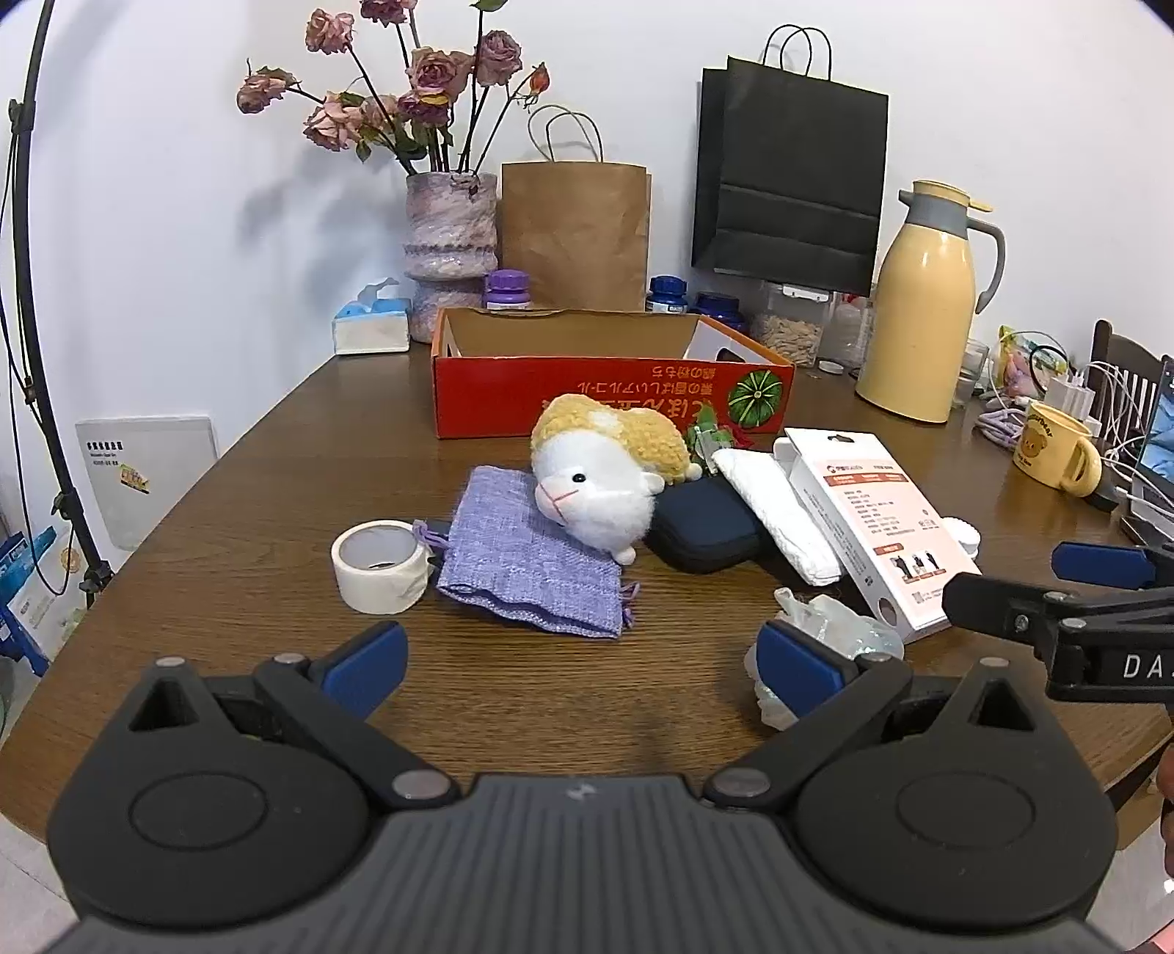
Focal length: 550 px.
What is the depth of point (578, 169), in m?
0.657
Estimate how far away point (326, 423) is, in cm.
46.8
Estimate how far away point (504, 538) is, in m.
0.285
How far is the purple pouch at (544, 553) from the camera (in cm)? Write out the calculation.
Real size ~ 9.2 cm
Endpoints: (452, 526), (620, 576)
Apparent size = sqrt((620 - 452)**2 + (576 - 526)**2) = 175 px
Distance from the camera = focal length * real size / apparent size = 550 * 9.2 / 175 = 28.9 cm
